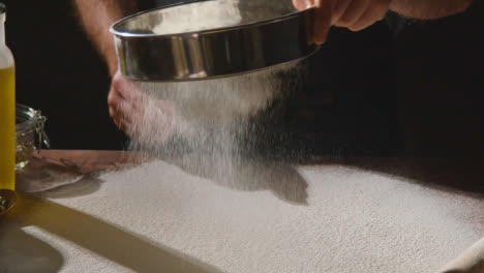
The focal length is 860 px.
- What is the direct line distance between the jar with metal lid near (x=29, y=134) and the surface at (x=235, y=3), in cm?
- 39.7 cm
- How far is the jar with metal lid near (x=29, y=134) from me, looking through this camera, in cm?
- 125.6 cm
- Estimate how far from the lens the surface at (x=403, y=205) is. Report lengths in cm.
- 117.3 cm
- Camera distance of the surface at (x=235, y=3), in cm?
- 105.8 cm
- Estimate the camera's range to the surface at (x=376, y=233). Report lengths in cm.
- 111.1 cm
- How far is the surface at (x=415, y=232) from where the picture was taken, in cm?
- 111.4 cm
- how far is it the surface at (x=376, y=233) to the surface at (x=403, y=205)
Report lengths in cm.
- 8.4 cm
